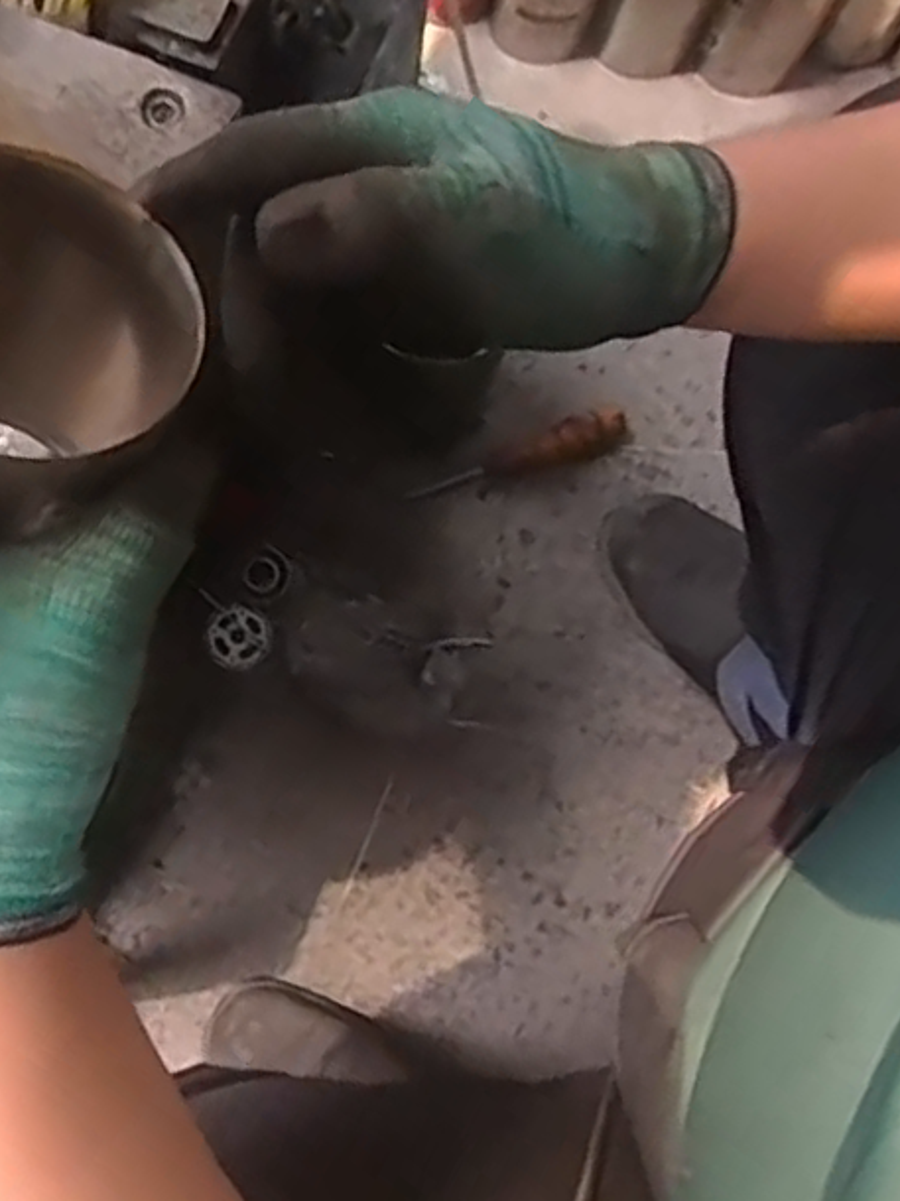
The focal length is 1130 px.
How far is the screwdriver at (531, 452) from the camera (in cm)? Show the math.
Edge pixels: (406, 494), (629, 429)
Physical span across the view ≈ 18.5 cm
Apparent span = √((629 − 406)² + (494 − 429)²) = 232 px
Depth = focal length × physical span ÷ apparent span = 1130 × 18.5 ÷ 232 = 90.1 cm
